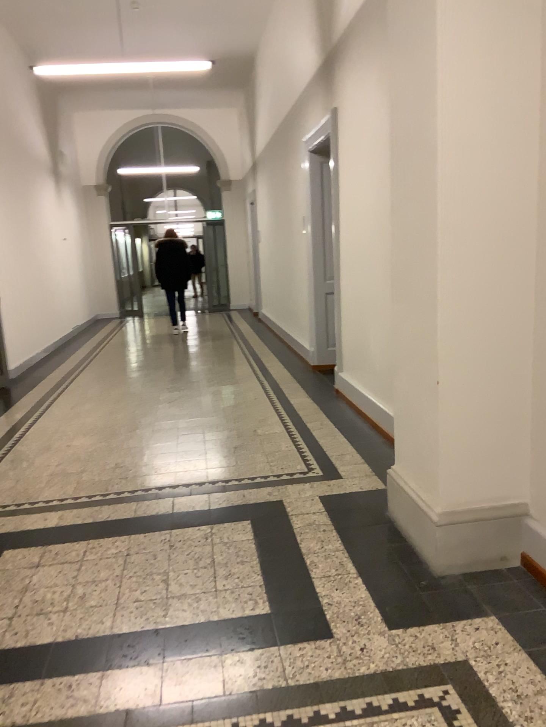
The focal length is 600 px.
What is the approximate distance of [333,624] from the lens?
2205 millimetres

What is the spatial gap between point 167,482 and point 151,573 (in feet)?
3.39

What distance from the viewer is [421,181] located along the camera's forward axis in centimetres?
246

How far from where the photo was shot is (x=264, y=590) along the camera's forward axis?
8.06ft

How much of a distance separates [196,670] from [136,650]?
256mm

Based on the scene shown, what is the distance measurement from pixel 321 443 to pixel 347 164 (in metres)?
2.20

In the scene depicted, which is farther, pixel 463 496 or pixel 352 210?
pixel 352 210

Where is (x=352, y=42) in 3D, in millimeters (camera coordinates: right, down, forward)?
(601, -2331, 4480)

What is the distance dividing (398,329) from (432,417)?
0.51m

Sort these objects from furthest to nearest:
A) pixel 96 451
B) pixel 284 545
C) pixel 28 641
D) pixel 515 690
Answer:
pixel 96 451, pixel 284 545, pixel 28 641, pixel 515 690

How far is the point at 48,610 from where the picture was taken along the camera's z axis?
2400mm

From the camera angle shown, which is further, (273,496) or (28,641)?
(273,496)

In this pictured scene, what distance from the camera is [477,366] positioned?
7.93 ft

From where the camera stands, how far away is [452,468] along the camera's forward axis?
97.1 inches

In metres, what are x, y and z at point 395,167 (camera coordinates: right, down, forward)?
(0.53, -0.81, 2.61)

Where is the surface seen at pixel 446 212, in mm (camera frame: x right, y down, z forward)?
(660, -540, 2277)

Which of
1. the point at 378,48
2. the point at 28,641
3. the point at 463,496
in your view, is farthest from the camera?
the point at 378,48

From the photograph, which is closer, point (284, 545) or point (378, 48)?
point (284, 545)

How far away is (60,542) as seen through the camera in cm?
298

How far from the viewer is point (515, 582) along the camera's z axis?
2395 mm

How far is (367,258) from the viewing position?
4625 mm

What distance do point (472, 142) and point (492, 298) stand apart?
599 mm

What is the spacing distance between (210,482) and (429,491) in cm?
148
